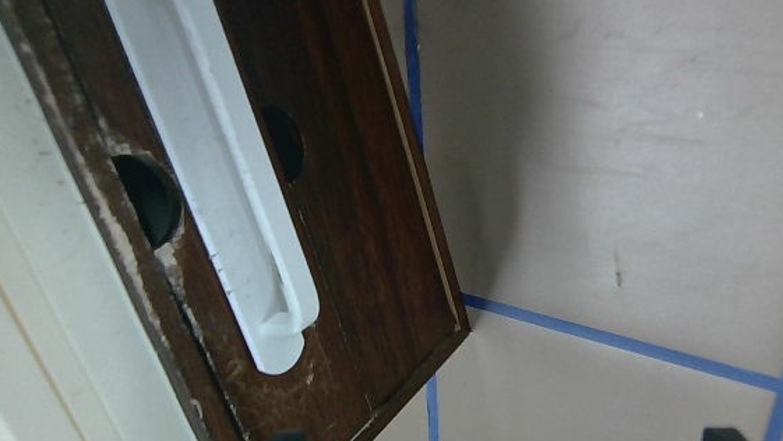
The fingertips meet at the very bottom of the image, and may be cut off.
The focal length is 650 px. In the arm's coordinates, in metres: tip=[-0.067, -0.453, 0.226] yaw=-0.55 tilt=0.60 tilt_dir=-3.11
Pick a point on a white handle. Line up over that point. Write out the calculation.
White handle: pixel (159, 3)
Where the gripper would land: (709, 157)
Offset right in the picture ~ -0.181 m
Offset up in the picture ~ 0.084 m
Picture right, in the arm's axes = (cos(yaw), sin(yaw)) = (cos(-0.55), sin(-0.55)) = (0.853, -0.523)
Picture up, in the arm's axes = (-sin(yaw), cos(yaw)) = (0.523, 0.853)
Move = offset right * picture right + offset up * picture up = -0.181 * (0.853, -0.523) + 0.084 * (0.523, 0.853) = (-0.110, 0.166) m
New position = tip + move = (-0.067, -0.453) + (-0.110, 0.166) = (-0.177, -0.287) m
Distance to move = sqrt((-0.110)**2 + 0.166**2) = 0.199 m
Lined up before moving (within 0.02 m)? 0.199 >= 0.02, so no
